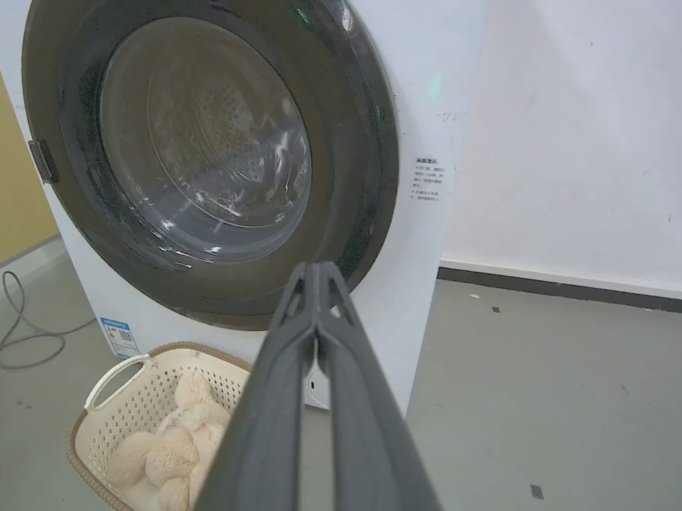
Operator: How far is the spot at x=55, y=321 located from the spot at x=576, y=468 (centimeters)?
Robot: 115.3 centimeters.
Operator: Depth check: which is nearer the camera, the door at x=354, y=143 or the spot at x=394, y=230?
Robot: The door at x=354, y=143.
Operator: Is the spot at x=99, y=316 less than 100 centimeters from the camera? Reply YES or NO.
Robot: YES.
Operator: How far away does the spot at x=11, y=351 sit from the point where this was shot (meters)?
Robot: 0.722 meters.
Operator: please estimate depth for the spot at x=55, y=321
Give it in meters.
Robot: 0.816 meters.
